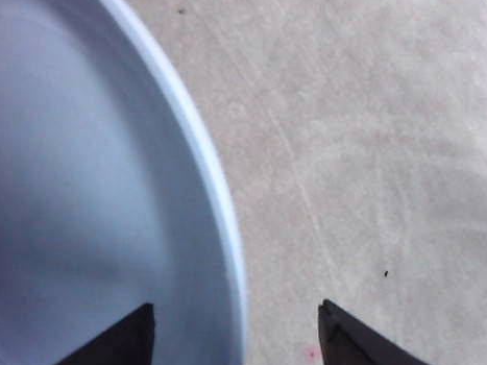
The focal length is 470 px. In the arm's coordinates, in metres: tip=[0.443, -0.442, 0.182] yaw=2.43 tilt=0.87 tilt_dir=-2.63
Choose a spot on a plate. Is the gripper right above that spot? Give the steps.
Plate: at (31, 211)
Going straight down, the gripper lands at: (209, 352)
Error right in the picture ~ -0.059 m
Error up in the picture ~ 0.050 m
Picture right, in the arm's axes = (cos(yaw), sin(yaw)) = (cos(2.43), sin(2.43)) = (-0.757, 0.653)
Picture up, in the arm's axes = (-sin(yaw), cos(yaw)) = (-0.653, -0.757)
Move = error right * picture right + error up * picture up = -0.059 * (-0.757, 0.653) + 0.050 * (-0.653, -0.757) = (0.012, -0.076) m
Target = tip + move = (0.443, -0.442) + (0.012, -0.076) = (0.455, -0.518) m
Length of the move = sqrt(0.012**2 + (-0.076)**2) = 0.077 m
Lined up (within 0.02 m)? 0.077 >= 0.02, so no
